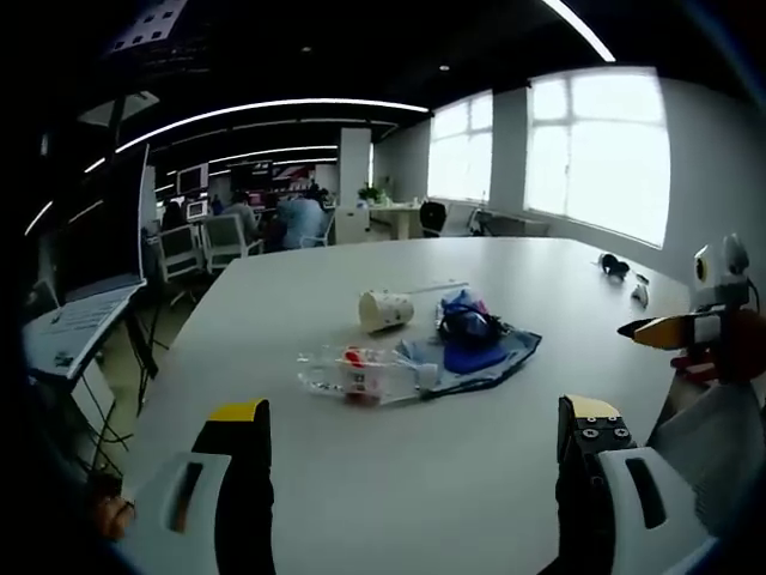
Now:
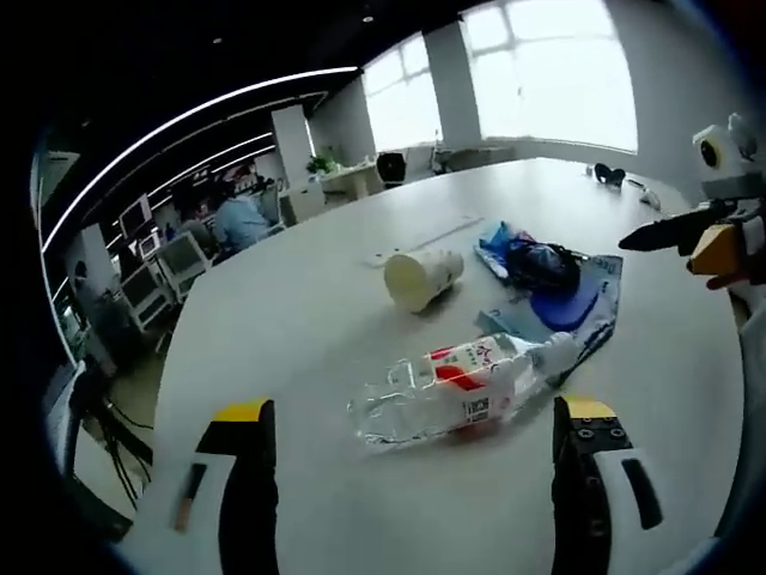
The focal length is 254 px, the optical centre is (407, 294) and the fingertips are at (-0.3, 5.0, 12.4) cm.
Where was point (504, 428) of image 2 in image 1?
[378, 406]
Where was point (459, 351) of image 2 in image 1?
[363, 350]
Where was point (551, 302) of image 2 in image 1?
[458, 352]
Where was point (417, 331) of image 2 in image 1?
[363, 343]
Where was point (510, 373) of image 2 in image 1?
[383, 370]
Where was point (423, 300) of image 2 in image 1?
[375, 326]
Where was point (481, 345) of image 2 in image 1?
[375, 351]
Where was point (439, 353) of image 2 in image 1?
[353, 348]
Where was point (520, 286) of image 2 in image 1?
[442, 336]
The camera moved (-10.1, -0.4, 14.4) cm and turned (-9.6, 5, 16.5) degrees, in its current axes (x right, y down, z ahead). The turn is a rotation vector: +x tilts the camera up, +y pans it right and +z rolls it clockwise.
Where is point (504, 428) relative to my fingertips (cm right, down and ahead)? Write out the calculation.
Match in image 1: (378, 406)
Lens distortion: too large to triangulate
Depth by eye ≈ 16.2 cm
Right of the camera ≈ 7.3 cm
Down from the camera ≈ 10.1 cm
From the fingertips = (right, down, depth) - fingertips = (7.3, 10.1, 16.2) - (-0.3, 5.0, 12.4) = (7.6, 5.1, 3.8) cm
Between the fingers? no
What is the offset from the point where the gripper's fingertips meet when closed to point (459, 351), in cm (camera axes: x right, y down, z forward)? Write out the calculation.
Match in image 1: (363, 350)
Lens distortion: small
Without the rotation = (363, 350) rotated by (9.6, -5, -16.5) degrees = (353, 321)
Disparity in x = 353 - 459 = -106 px
Pixels from centre = 353 - 407 = -54 px
Depth = (focal length * move right - pixels from centre * move ahead) / disparity = (254 * (-10.1) - (-54) * 14.4) / (-106) = (-2565.4 - (-777.6)) / (-106) = -1787.8 / (-106) = 16.9 cm
Right of the camera ≈ 3.6 cm
Down from the camera ≈ 3.9 cm
From the fingertips = (right, down, depth) - fingertips = (3.6, 3.9, 16.9) - (-0.3, 5.0, 12.4) = (3.9, -1.1, 4.5) cm
Between the fingers? no
